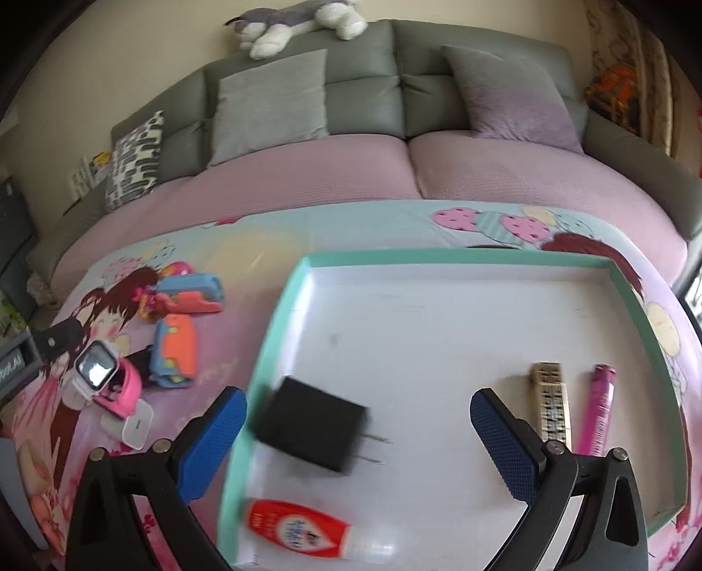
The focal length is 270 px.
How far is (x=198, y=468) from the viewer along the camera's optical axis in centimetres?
6.4

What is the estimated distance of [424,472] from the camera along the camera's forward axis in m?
0.125

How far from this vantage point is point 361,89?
26.76 inches

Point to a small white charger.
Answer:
(136, 424)

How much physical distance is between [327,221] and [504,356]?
0.808 ft

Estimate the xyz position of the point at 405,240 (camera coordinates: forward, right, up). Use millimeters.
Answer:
(266, 51, 72)

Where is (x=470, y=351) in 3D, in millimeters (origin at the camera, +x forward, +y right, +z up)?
(170, 78, -28)

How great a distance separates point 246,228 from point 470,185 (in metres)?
0.358

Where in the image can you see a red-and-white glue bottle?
(307, 529)

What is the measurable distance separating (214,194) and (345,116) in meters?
0.507

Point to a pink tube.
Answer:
(599, 409)

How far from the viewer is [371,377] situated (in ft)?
0.559

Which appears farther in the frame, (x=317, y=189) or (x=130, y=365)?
(x=317, y=189)

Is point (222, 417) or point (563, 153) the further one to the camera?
point (563, 153)

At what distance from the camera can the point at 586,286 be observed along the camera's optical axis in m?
0.183

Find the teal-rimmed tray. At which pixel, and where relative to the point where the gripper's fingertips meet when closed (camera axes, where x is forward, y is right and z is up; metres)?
(281, 316), offset (0.054, -0.053, 0.032)

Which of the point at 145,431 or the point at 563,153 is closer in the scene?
the point at 145,431

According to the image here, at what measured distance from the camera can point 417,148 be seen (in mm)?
627

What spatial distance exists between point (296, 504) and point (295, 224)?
0.297m

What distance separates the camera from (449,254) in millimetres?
201

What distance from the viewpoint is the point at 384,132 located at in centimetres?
75.1
